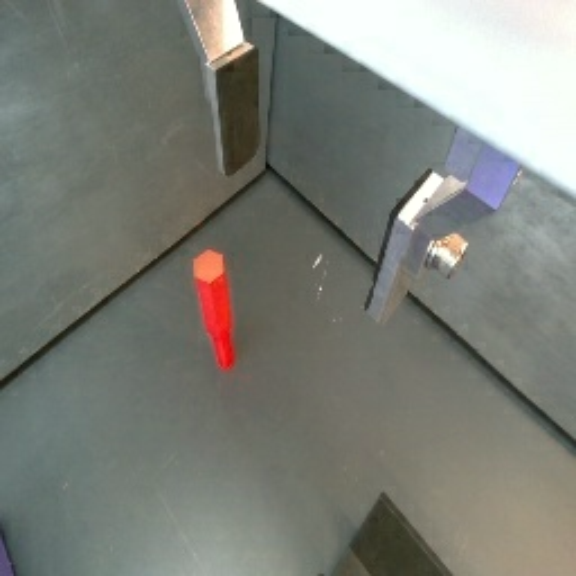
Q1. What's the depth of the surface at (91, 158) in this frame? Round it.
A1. I'd estimate 33 cm.

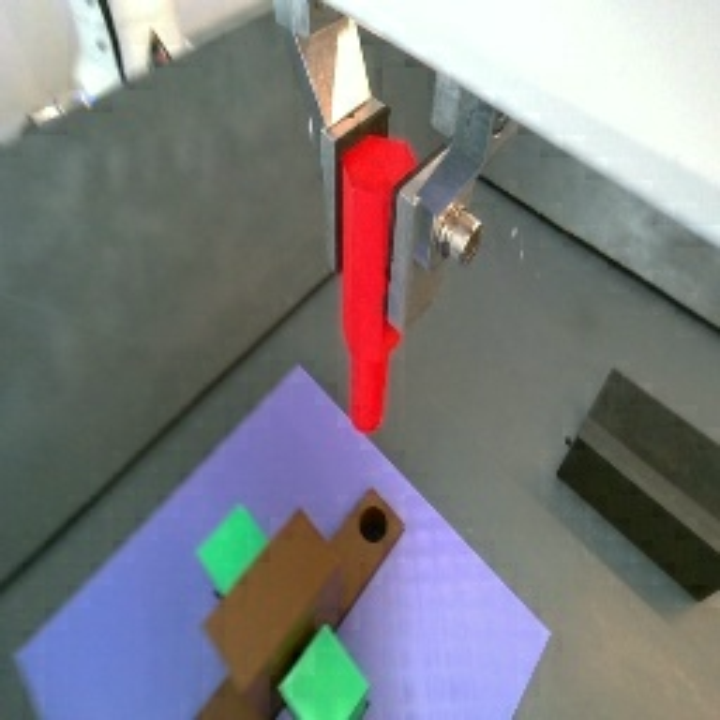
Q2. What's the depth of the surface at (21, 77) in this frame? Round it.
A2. I'd estimate 71 cm.

